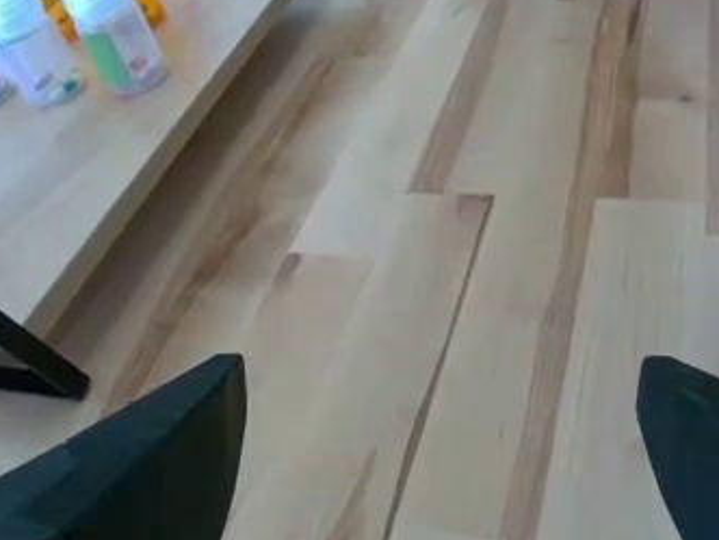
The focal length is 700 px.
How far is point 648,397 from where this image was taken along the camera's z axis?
0.336 ft

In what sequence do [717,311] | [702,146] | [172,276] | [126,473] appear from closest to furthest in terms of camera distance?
[126,473]
[717,311]
[702,146]
[172,276]

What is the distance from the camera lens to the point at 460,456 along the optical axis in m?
0.228

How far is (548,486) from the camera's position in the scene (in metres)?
0.213

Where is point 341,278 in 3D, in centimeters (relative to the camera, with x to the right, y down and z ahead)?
(-0.8, 0.4, 30.1)

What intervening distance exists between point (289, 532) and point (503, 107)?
23.6cm

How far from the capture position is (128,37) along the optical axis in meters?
0.358

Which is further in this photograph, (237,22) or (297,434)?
(237,22)

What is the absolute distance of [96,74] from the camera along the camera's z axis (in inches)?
16.03

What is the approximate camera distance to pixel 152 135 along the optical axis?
34.2 centimetres

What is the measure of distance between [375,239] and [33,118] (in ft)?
0.701

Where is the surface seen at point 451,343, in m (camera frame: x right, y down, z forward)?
(0.034, 0.027, 0.261)

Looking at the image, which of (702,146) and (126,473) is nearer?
(126,473)

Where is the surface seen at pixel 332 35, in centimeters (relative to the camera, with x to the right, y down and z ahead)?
(-1.8, -15.6, 46.5)

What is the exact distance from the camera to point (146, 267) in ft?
1.119

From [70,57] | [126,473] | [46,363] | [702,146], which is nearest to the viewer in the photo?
[126,473]

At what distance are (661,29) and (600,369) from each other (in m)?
0.227

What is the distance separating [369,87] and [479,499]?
26.2cm

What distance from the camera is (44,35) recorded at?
38.0cm

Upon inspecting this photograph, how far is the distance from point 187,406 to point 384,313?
0.197 meters

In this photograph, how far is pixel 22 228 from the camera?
313 millimetres

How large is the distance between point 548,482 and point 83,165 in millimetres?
255
